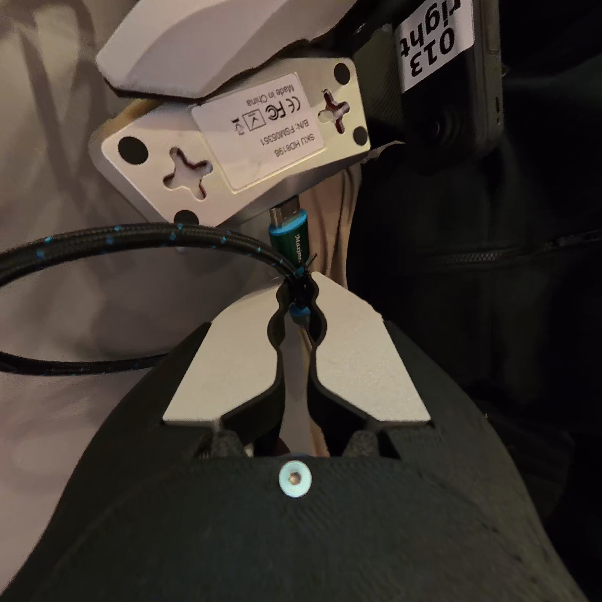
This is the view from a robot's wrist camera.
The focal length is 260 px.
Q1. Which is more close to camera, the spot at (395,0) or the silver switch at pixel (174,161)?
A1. silver switch at pixel (174,161)

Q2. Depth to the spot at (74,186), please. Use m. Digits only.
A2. 0.139

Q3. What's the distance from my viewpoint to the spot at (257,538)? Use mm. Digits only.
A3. 42

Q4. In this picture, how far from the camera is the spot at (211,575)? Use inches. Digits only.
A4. 1.5

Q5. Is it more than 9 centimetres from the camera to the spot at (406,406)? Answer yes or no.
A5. No

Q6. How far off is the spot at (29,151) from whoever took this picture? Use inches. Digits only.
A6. 5.0

